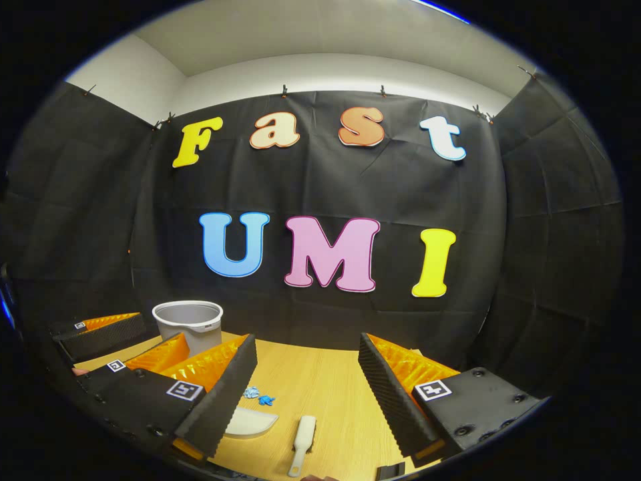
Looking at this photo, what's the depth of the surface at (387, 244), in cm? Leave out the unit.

83.0

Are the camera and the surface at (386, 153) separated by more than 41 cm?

Yes.

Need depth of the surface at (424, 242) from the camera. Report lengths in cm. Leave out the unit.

81.4

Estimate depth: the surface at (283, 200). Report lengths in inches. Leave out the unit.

34.3

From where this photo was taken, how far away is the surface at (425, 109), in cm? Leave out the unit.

81.4

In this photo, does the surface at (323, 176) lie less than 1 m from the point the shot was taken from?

Yes.

